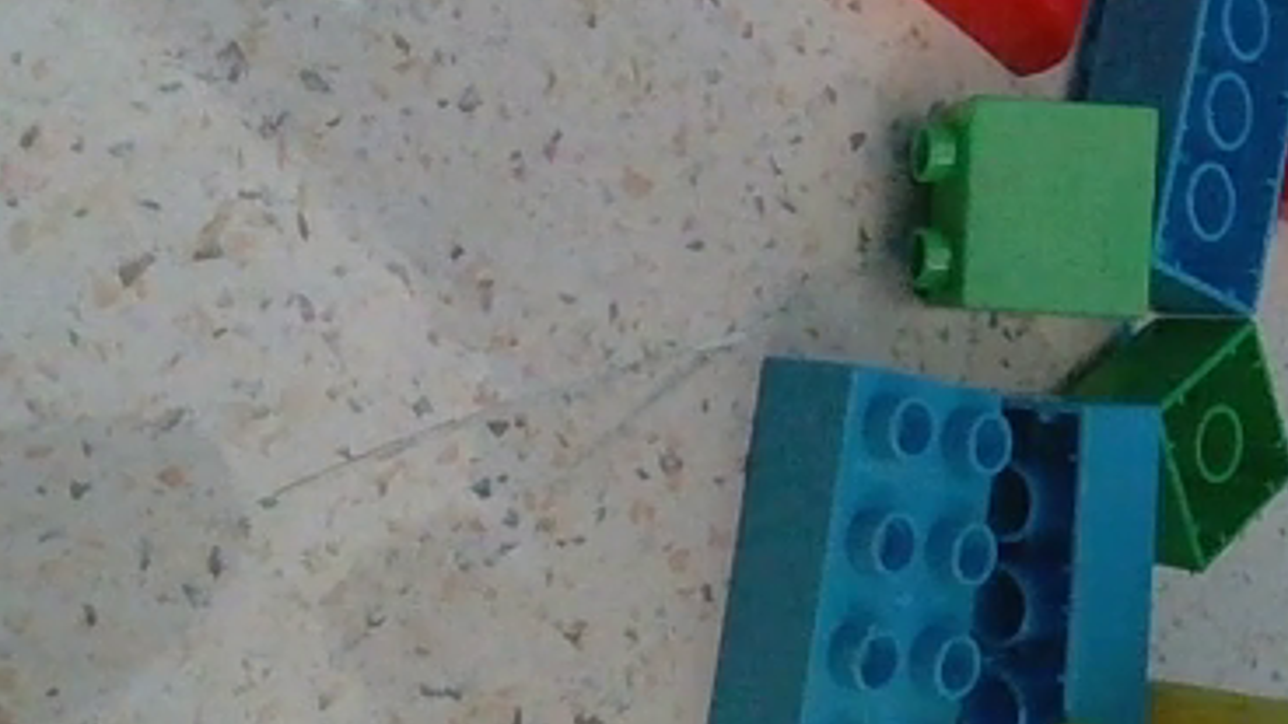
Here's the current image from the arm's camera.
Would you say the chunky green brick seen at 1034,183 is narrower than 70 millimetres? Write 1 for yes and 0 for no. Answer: 1
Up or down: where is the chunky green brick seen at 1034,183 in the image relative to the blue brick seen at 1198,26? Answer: down
